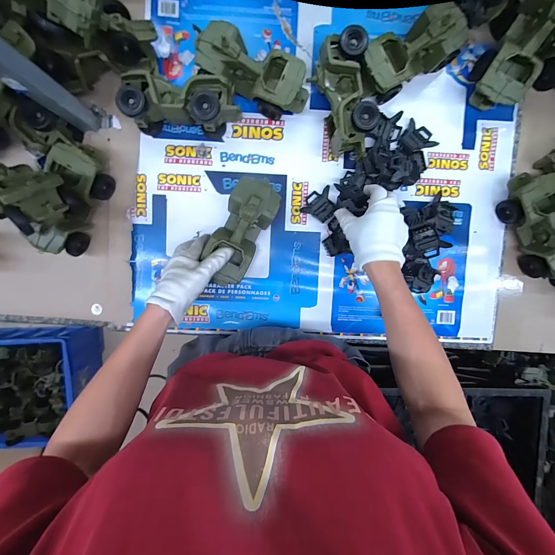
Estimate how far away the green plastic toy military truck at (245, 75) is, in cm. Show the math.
Edges: (195, 42), (307, 99)
Actual span ~ 21.1 cm
Span in pixels = sqrt((307 - 195)**2 + (99 - 42)**2) = 126 px
Focal length ~ 280 px
Distance from the camera = focal length * actual span / span in pixels = 280 * 21.1 / 126 = 46.9 cm
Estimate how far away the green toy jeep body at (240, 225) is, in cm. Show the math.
Edges: (266, 180), (212, 283)
Actual span ~ 19.7 cm
Span in pixels = sqrt((266 - 212)**2 + (283 - 180)**2) = 116 px
Distance from the camera = focal length * actual span / span in pixels = 280 * 19.7 / 116 = 47.6 cm
